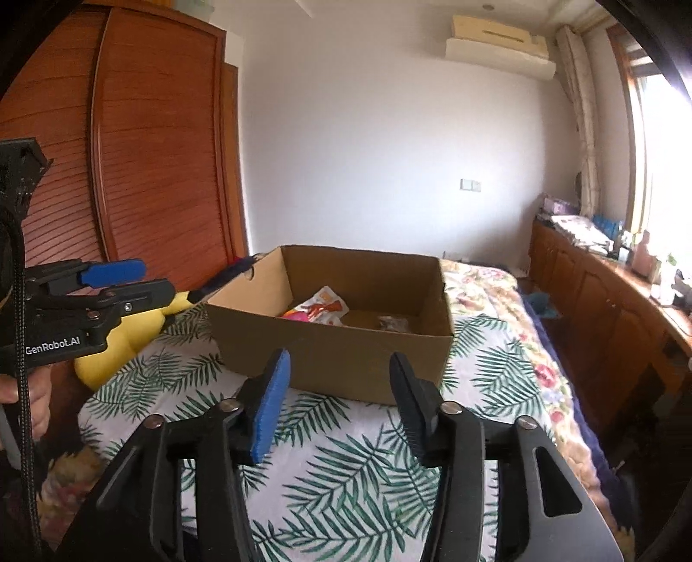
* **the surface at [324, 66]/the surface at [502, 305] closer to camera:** the surface at [502, 305]
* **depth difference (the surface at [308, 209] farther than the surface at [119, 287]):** 6.9ft
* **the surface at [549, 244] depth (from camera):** 4.8ft
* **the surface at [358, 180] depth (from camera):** 6.6ft
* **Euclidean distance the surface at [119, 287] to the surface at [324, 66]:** 7.6ft
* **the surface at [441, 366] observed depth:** 0.9ft
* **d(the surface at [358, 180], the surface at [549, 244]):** 5.2ft
